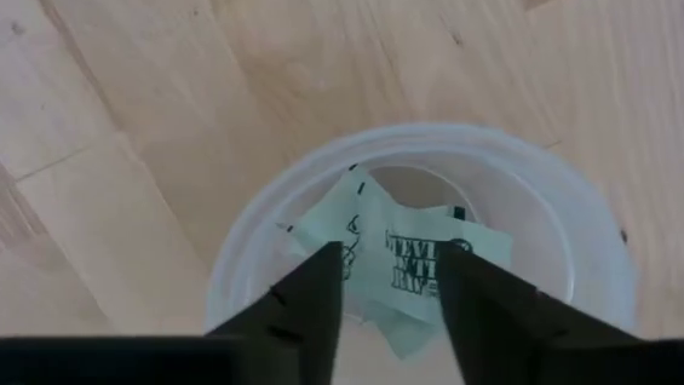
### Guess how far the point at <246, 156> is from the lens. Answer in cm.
13.7 cm

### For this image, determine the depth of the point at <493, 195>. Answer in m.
0.141 m

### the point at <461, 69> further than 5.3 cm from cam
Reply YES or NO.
YES

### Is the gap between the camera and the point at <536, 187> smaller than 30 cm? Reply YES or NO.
YES

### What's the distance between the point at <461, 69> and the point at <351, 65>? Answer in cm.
3.6 cm

